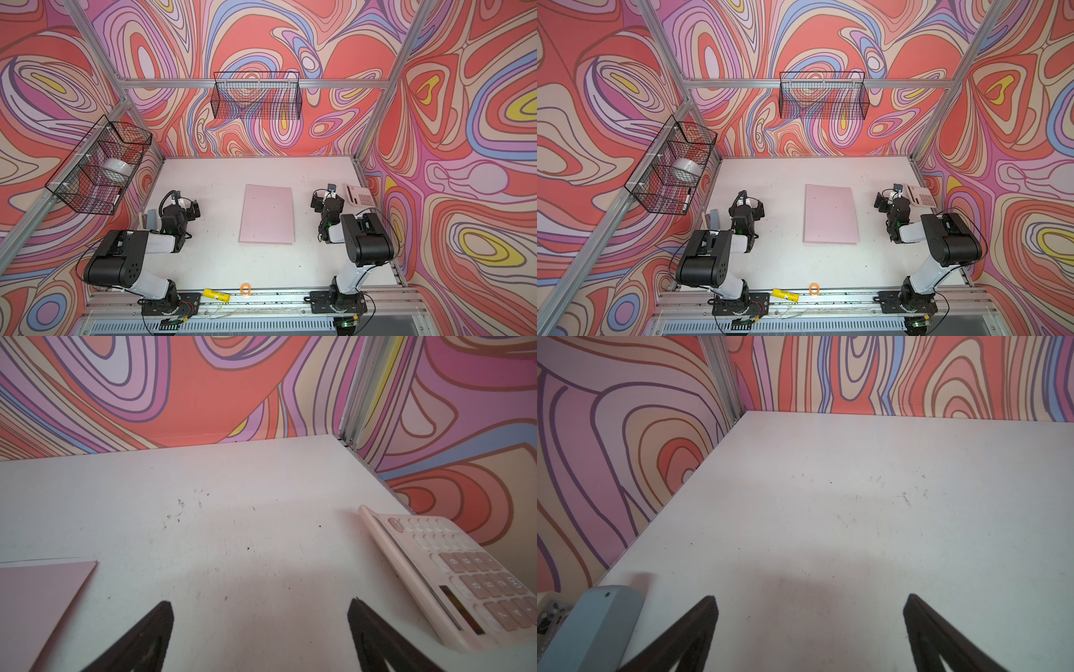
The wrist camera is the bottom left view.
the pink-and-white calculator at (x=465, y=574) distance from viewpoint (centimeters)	16.4
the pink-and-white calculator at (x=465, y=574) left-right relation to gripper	right
